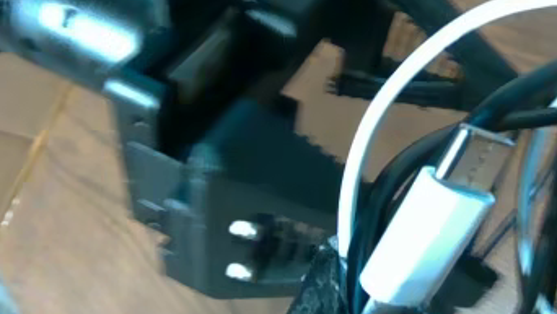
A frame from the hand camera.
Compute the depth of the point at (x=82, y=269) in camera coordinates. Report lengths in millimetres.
720 mm

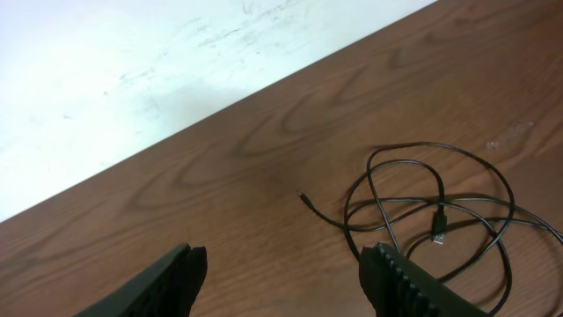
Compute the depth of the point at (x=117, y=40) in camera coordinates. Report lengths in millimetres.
371 mm

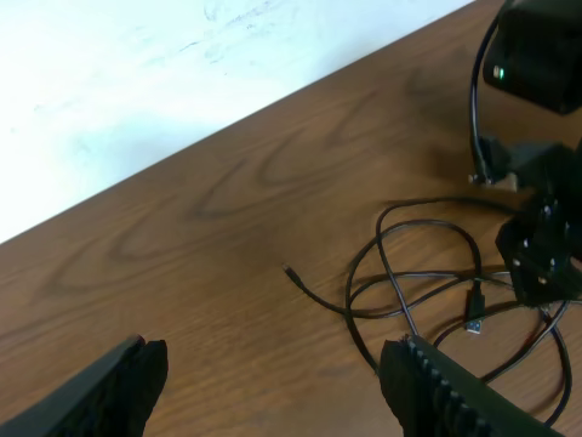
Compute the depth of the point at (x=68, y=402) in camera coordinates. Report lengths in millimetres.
60 mm

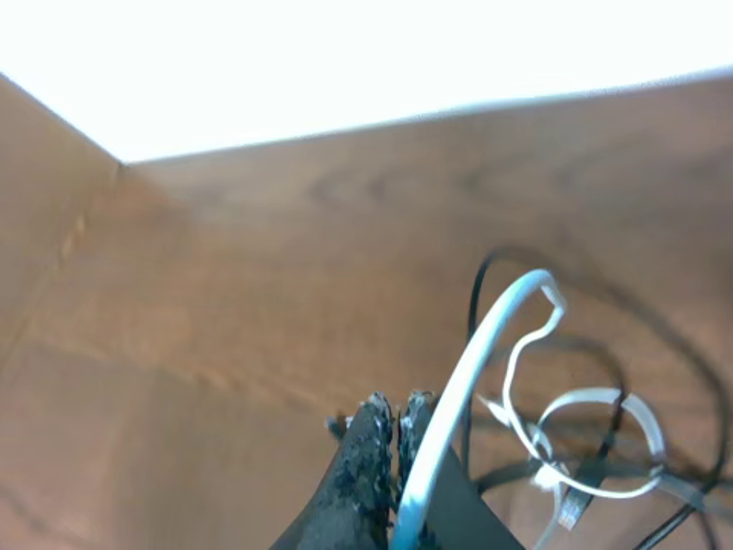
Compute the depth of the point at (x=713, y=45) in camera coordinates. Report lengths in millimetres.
395 mm

